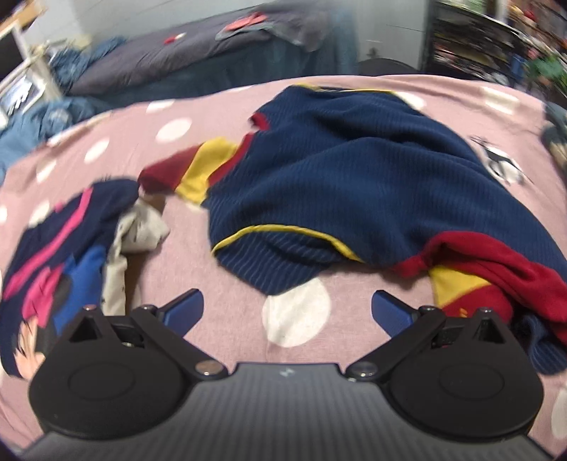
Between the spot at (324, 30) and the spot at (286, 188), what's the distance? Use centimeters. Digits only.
77.3
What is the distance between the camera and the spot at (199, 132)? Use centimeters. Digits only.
41.8
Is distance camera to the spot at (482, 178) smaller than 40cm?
yep
